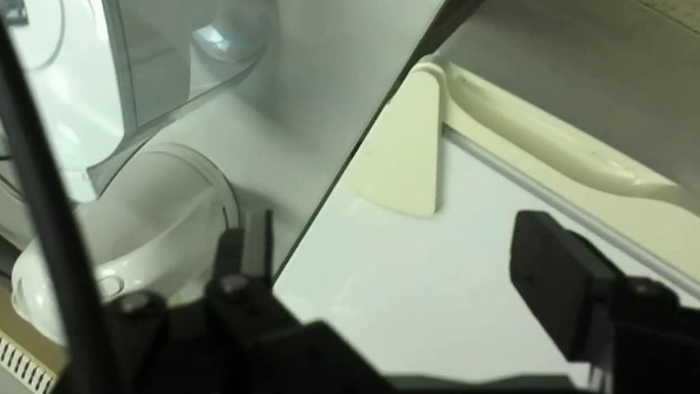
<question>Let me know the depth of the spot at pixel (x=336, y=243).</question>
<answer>about 0.512 meters</answer>
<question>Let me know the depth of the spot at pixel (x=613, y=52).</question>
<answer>about 0.718 meters</answer>
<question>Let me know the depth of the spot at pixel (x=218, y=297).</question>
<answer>about 0.117 meters</answer>
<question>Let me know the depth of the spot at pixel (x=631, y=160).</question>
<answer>about 0.424 meters</answer>
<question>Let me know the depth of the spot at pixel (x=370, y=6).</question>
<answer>about 0.564 meters</answer>
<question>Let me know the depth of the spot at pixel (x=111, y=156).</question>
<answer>about 0.410 meters</answer>
